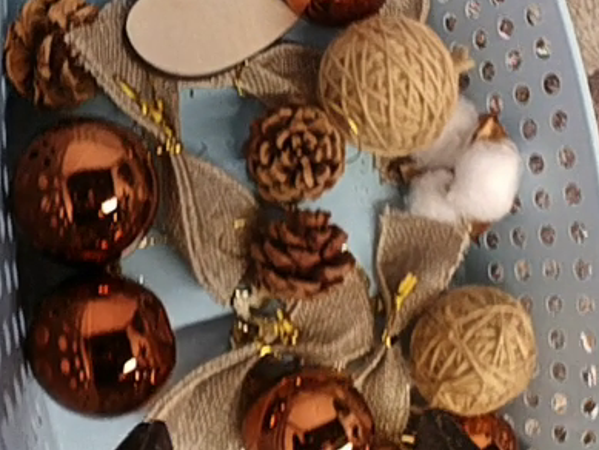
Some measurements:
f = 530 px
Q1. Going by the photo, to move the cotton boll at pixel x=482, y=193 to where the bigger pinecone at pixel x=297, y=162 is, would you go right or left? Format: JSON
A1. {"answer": "left"}

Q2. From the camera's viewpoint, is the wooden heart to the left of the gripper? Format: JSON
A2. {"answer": true}

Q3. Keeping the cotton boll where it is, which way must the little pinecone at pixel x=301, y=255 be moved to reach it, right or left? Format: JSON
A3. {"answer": "right"}

